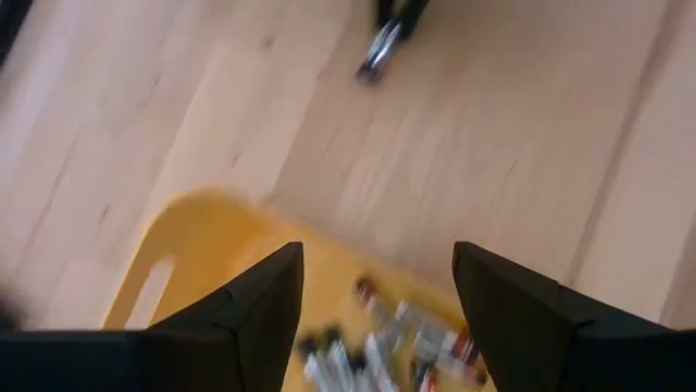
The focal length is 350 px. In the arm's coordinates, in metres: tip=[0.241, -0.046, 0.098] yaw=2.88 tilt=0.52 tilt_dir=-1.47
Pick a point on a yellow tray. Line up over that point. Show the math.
Yellow tray: at (208, 261)
Spot straight below the gripper: (404, 254)
Offset right in the image ~ -0.119 m
Offset up in the image ~ -0.004 m
Image right, in the arm's axes = (cos(yaw), sin(yaw)) = (cos(2.88), sin(2.88)) = (-0.966, 0.259)
Image up, in the arm's axes = (-sin(yaw), cos(yaw)) = (-0.259, -0.966)
Move = offset right * image right + offset up * image up = -0.119 * (-0.966, 0.259) + (-0.004) * (-0.259, -0.966) = (0.116, -0.027) m
New position = tip + move = (0.241, -0.046) + (0.116, -0.027) = (0.357, -0.073) m
Length of the move = sqrt(0.116**2 + (-0.027)**2) = 0.119 m
Lined up already (within 0.02 m)? 0.119 >= 0.02, so no
